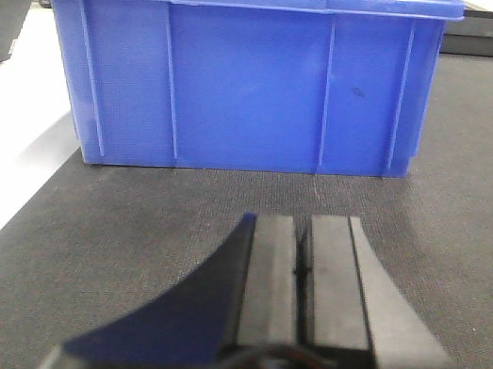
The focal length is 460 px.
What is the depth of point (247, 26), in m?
0.39
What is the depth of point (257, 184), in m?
0.43
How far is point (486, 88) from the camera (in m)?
0.79
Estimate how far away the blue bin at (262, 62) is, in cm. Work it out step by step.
Real span ≈ 32.1 cm
Edge pixels: (62, 54), (435, 70)
Span in the image = √((435 − 62)² + (70 − 54)²) = 373 px
Depth = focal length × real span / span in the image = 460 × 32.1 / 373 = 39.6 cm
